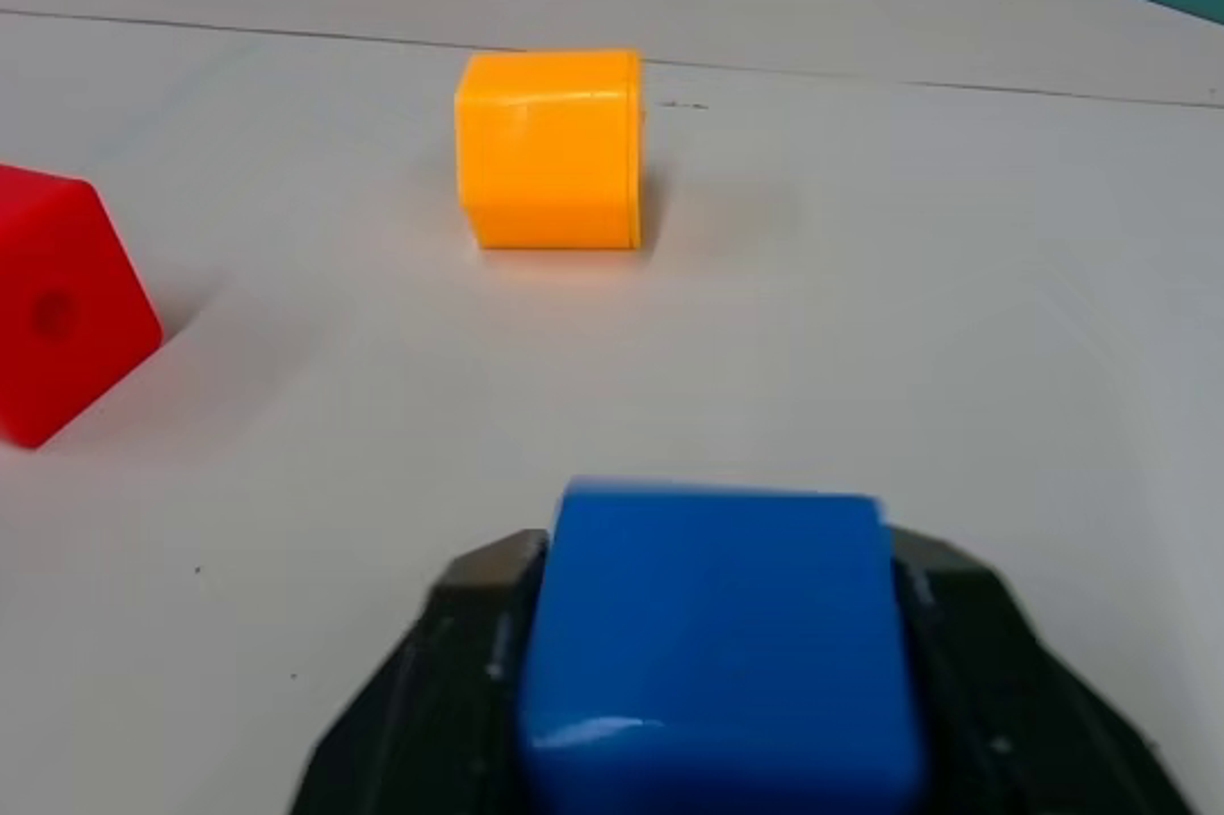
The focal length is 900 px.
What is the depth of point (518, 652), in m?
0.071
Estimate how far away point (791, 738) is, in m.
0.063
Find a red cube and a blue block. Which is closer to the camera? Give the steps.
Red cube: at (12, 309), depth ≈ 12.6 cm
Blue block: at (718, 725), depth ≈ 6.3 cm
Compare the depths: 6.3 < 12.6
Closer to the camera: blue block
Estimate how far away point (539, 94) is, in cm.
14.9
